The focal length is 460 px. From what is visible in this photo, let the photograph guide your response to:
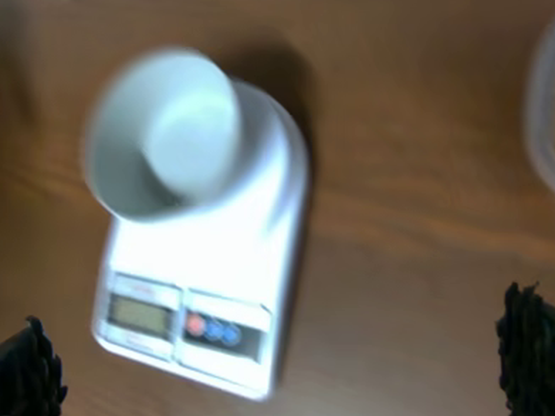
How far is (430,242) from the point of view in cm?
30.4

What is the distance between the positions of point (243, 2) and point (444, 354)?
32.6 cm

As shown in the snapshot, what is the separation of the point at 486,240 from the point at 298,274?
12.5 cm

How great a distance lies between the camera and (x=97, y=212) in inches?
16.38

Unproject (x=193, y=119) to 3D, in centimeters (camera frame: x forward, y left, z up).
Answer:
(34.5, 6.4, 6.7)

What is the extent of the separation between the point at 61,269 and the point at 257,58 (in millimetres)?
259

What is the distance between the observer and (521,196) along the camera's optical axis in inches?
11.40

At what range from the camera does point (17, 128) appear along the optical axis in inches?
19.06

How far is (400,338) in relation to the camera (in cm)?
29.9

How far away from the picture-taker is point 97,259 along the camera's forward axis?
40.4 centimetres

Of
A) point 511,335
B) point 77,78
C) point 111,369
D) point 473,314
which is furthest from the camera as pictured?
point 77,78

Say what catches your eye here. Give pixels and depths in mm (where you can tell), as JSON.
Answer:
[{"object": "clear plastic tub", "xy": [551, 146]}, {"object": "bowl", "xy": [165, 135], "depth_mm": 352}, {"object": "scale", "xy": [217, 274], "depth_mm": 331}]

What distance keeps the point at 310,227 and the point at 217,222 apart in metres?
0.067

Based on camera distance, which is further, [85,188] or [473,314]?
[85,188]

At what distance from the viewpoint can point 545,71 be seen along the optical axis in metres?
0.233

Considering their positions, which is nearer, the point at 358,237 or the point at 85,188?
the point at 358,237

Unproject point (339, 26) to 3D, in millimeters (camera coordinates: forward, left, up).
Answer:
(362, -50, 145)

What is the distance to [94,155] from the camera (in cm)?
31.9
